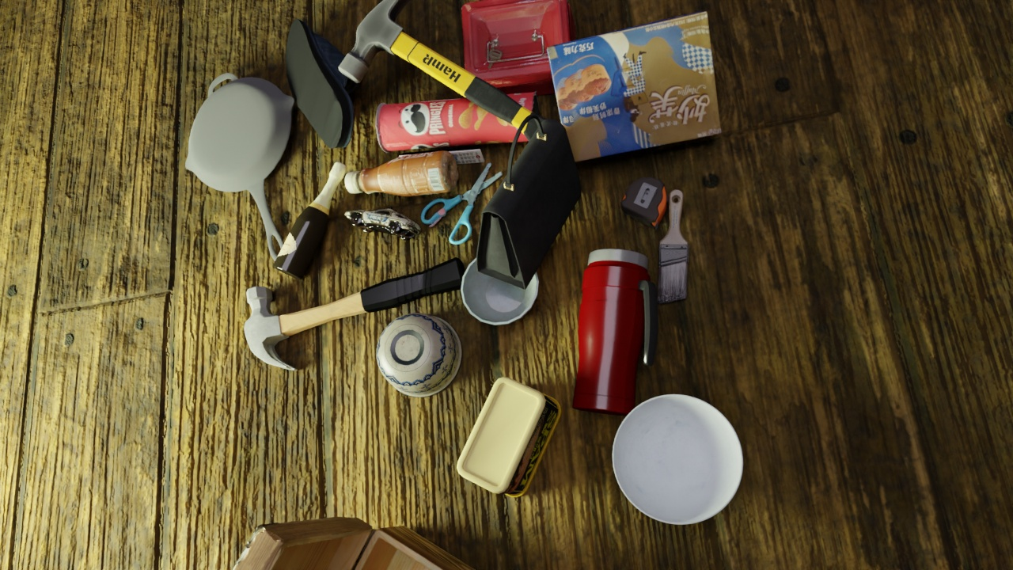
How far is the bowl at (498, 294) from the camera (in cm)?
98.2
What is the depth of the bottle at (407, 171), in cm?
105.7
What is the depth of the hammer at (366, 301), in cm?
103.0
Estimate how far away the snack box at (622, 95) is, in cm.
96.0
